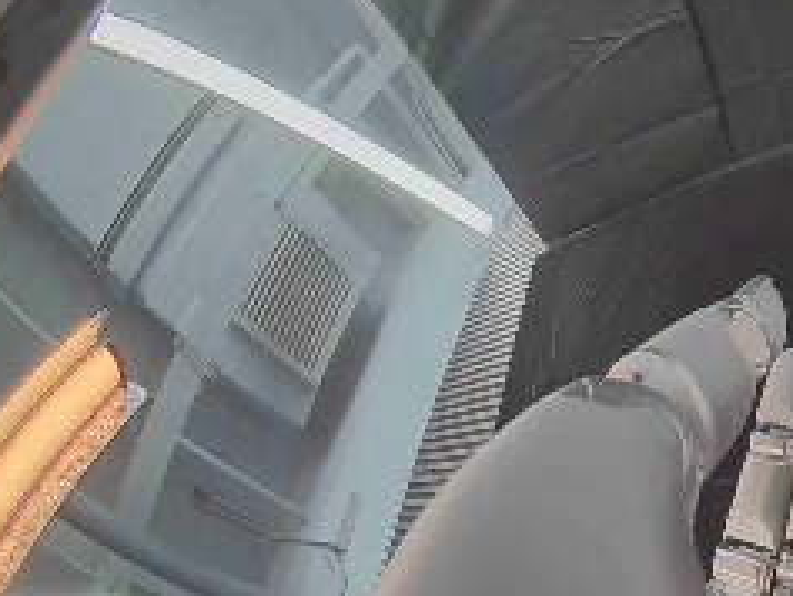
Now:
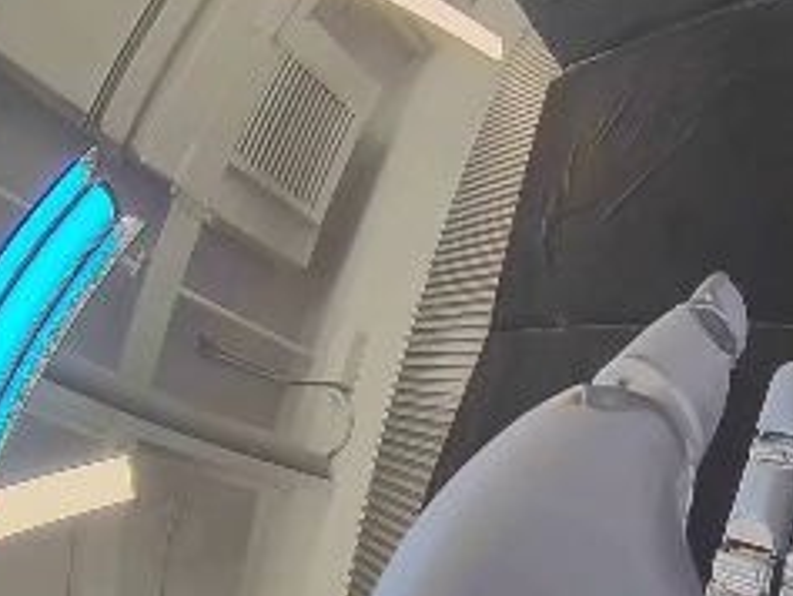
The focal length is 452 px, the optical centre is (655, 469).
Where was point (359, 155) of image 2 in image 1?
[357, 322]
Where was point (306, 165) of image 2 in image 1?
[305, 328]
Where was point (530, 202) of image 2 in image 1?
[519, 375]
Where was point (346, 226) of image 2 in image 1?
[342, 390]
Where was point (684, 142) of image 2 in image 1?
[662, 312]
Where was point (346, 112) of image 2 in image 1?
[345, 279]
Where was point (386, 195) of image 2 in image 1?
[381, 363]
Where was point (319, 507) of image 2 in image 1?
out of view
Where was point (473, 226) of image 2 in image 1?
[464, 397]
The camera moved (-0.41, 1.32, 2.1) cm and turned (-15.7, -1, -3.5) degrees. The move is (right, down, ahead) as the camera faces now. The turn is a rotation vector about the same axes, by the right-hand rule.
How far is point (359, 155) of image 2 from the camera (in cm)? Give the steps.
Same point in image 1: (357, 322)
Lens distortion: too large to triangulate
Depth by eye: about 162.5 cm
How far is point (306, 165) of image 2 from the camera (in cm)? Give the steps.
Same point in image 1: (305, 328)
Lens distortion: too large to triangulate
Depth by eye: about 132.2 cm
